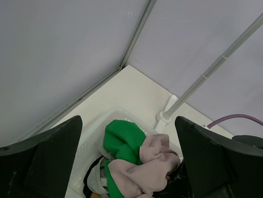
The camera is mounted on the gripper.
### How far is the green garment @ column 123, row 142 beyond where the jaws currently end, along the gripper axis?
~89 millimeters

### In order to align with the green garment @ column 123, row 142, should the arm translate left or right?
left

